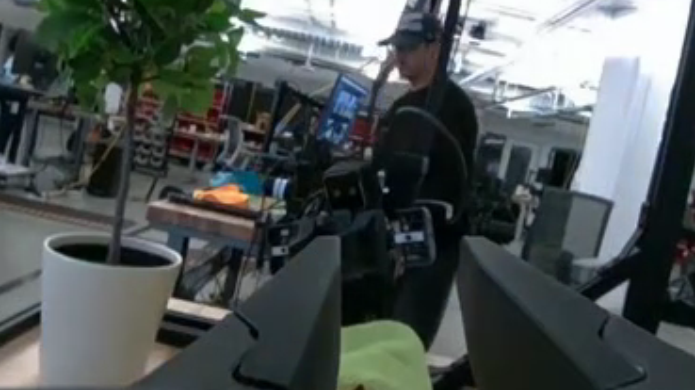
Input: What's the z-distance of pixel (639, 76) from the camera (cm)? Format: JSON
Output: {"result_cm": 449.9}
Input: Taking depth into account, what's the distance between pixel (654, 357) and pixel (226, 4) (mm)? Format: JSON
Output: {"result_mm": 552}
